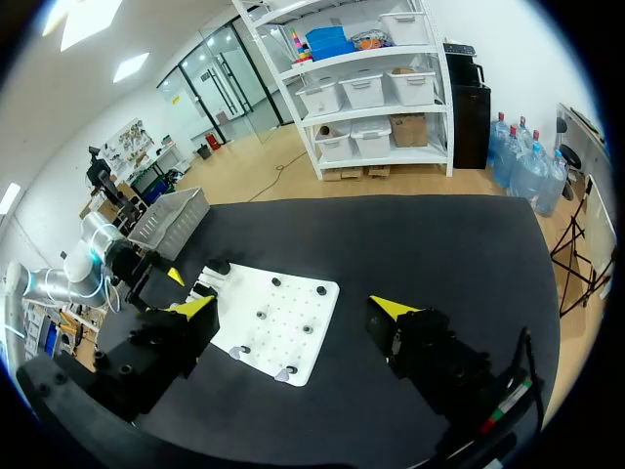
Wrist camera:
**Next, the distance between the board @ (x=269, y=323) and the point at (x=131, y=310). Measure in cm. Number only.**
49.5

**does the point at (x=339, y=294) sit closer to the lens than the point at (x=131, y=310) does
Answer yes or no.**
Yes

**How far away does the board @ (x=269, y=323) sit from the point where this was shot (cm)? Number only.**
28.4

**How much is the distance from the point at (x=332, y=63) to the point at (x=229, y=97) (cm)? Number only.**
309.9

**Would the point at (x=240, y=247) be farther from the viewpoint than the point at (x=136, y=178)? Answer yes or no.**
No

**Is the point at (x=235, y=166) nearer to the camera than the point at (x=332, y=63), or the other way round?**
point at (x=332, y=63)

